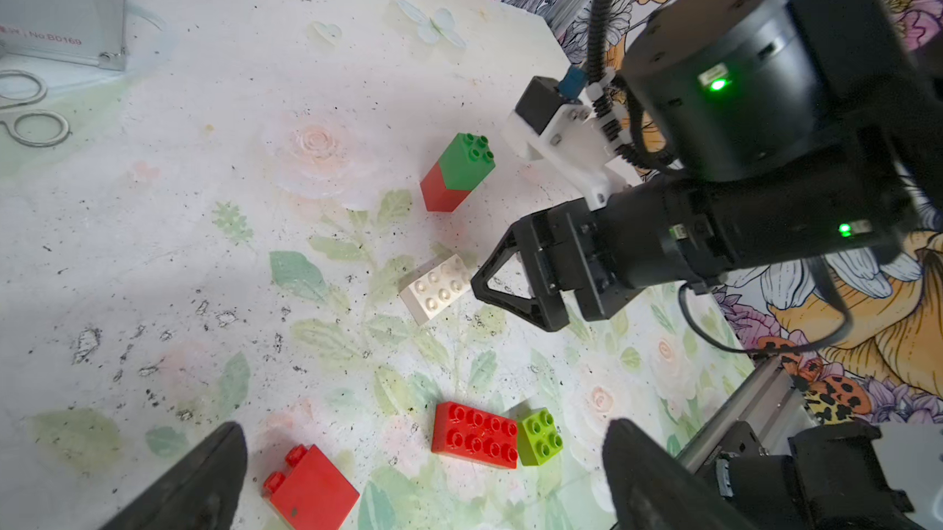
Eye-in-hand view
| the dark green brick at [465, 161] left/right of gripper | Right |
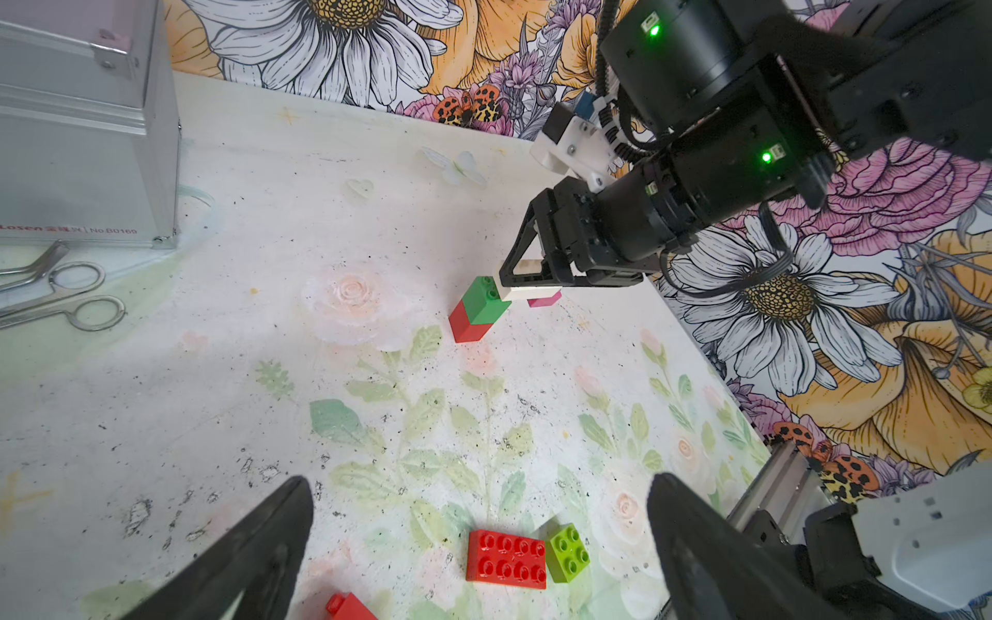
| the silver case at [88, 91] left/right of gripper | Left |
